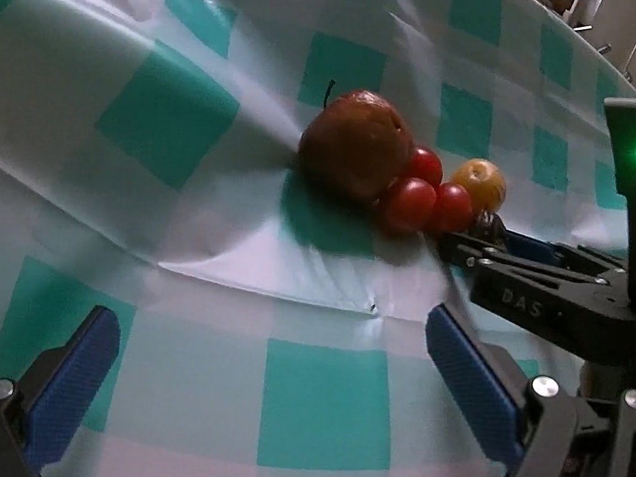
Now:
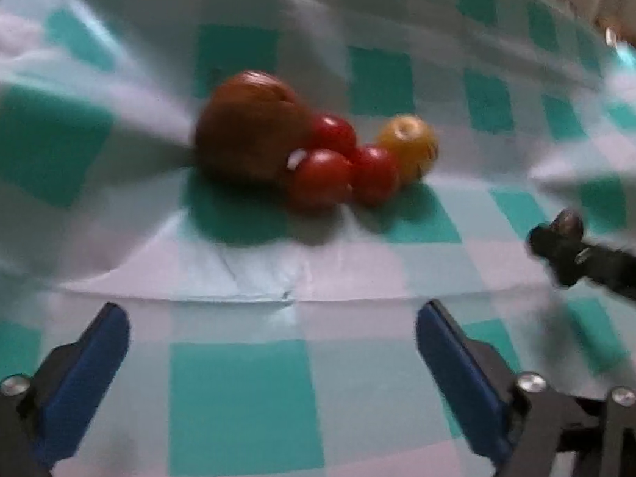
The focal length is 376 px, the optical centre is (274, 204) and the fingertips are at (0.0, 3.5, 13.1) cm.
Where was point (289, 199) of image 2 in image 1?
[380, 219]
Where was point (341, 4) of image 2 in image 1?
[443, 42]
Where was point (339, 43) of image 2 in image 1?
[436, 79]
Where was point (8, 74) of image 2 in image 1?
[143, 37]
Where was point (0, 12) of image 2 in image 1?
out of view
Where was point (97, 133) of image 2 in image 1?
[220, 119]
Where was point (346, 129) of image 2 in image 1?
[436, 163]
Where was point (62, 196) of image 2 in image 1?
[175, 175]
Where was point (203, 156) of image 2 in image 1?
[307, 162]
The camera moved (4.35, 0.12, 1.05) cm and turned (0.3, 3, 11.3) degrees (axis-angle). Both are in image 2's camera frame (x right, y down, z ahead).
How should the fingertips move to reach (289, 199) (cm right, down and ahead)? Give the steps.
Match in image 1: (380, 219)
Lens distortion: small
Without the rotation = (380, 219) rotated by (-0.3, -3, -11.3) degrees = (360, 202)
Parallax in x = 360 − 289 = 71 px
Pixels from centre = 360 − 274 = 86 px
Depth = (focal length × move right − pixels from centre × move ahead) / parallax = (376 × 4.35 − 86 × 1.05) / 71 = (1635.6 − 90.3) / 71 = 1545.3 / 71 = 21.8 cm
Right of the camera = (x − centre x) × depth / focal length = (289 − 274) × 21.8 / 376 = 0.9 cm
Down from the camera = (y − centre y) × depth / focal length = (199 − 204) × 21.8 / 376 = -0.3 cm
Offset = (right, down, depth) − fingertips = (0.9, -0.3, 21.8) − (0.0, 3.5, 13.1) = (0.9, -3.8, 8.7) cm
Between the fingers? no
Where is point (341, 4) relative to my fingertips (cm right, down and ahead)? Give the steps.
Match in image 1: (443, 42)
Lens distortion: too large to triangulate
Depth ≈ 26.5 cm
Right of the camera ≈ 5.3 cm
Down from the camera ≈ -15.9 cm
Offset = (right, down, depth) − fingertips = (5.3, -15.9, 26.5) − (0.0, 3.5, 13.1) = (5.3, -19.4, 13.4) cm
Between the fingers? no
